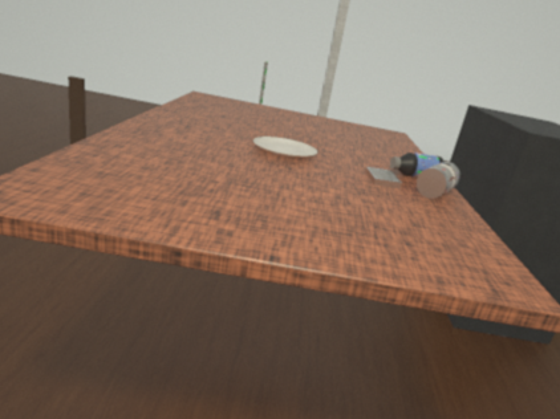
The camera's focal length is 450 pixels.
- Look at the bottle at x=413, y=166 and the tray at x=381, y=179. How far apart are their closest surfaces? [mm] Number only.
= 18
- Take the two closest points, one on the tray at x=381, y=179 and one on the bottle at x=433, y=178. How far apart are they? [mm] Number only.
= 33
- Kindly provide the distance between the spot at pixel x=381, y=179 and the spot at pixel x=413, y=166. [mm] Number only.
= 144
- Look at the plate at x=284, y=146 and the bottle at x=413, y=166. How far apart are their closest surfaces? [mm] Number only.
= 187
